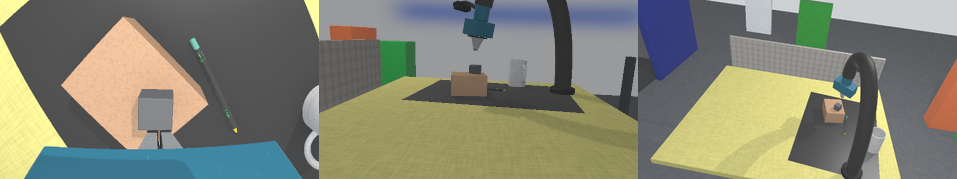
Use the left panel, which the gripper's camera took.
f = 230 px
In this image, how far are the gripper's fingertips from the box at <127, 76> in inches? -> about 3.5 in
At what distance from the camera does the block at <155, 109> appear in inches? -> about 7.7 in
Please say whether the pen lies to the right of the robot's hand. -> yep
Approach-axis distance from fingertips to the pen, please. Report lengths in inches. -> about 5.3 in
